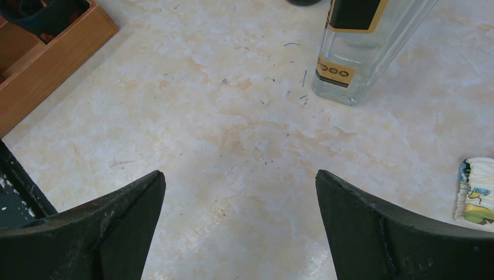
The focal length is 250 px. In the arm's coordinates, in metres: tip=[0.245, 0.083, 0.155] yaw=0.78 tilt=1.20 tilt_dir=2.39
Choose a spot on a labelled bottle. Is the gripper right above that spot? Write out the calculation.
Labelled bottle: pixel (371, 25)
Going straight down, the gripper lands at: (255, 201)
Error right in the picture ≈ 0.096 m
Error up in the picture ≈ 0.114 m
Picture right, in the arm's axes = (cos(yaw), sin(yaw)) = (cos(0.78), sin(0.78)) = (0.711, 0.703)
Picture up, in the arm's axes = (-sin(yaw), cos(yaw)) = (-0.703, 0.711)
Move = error right × picture right + error up × picture up = 0.096 × (0.711, 0.703) + 0.114 × (-0.703, 0.711) = (-0.012, 0.149) m
Target = tip + move = (0.245, 0.083) + (-0.012, 0.149) = (0.233, 0.232) m
Length of the move = √((-0.012)² + 0.149²) = 0.149 m
Lined up (within 0.02 m)? 0.149 ≥ 0.02, so no
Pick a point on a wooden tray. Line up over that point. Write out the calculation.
Wooden tray: pixel (38, 64)
Going straight down, the gripper lands at: (255, 201)
Error right in the picture ≈ -0.280 m
Error up in the picture ≈ 0.172 m
Picture right, in the arm's axes = (cos(yaw), sin(yaw)) = (cos(0.78), sin(0.78)) = (0.711, 0.703)
Picture up, in the arm's axes = (-sin(yaw), cos(yaw)) = (-0.703, 0.711)
Move = error right × picture right + error up × picture up = -0.280 × (0.711, 0.703) + 0.172 × (-0.703, 0.711) = (-0.320, -0.075) m
Target = tip + move = (0.245, 0.083) + (-0.320, -0.075) = (-0.075, 0.008) m
Length of the move = √((-0.320)² + (-0.075)²) = 0.329 m
Lined up before moving (within 0.02 m)? 0.329 ≥ 0.02, so no
